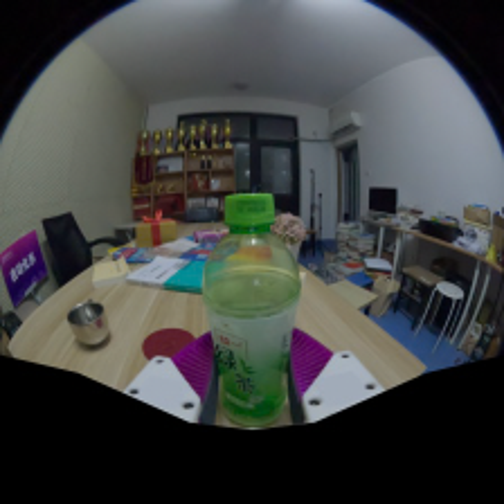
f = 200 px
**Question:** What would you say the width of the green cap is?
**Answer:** The green cap: about 2.4 cm.

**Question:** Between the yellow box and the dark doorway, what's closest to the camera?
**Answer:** The yellow box, by the look of it.

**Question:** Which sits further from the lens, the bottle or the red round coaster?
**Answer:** The red round coaster lies farther out.

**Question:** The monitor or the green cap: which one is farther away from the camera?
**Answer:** It's the monitor.

